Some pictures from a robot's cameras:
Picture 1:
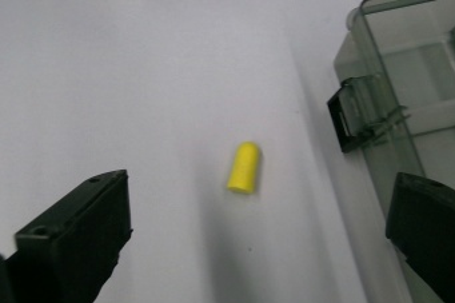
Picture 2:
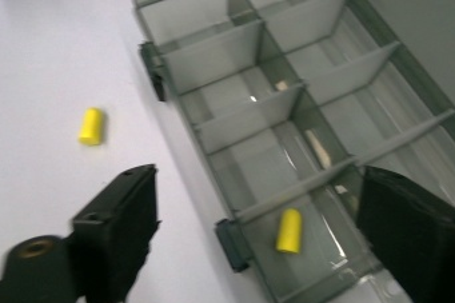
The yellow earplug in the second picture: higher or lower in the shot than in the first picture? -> Lower
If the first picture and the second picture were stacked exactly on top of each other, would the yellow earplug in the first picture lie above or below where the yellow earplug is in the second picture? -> Above
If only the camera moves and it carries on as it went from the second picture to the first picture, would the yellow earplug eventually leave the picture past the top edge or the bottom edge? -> The top edge
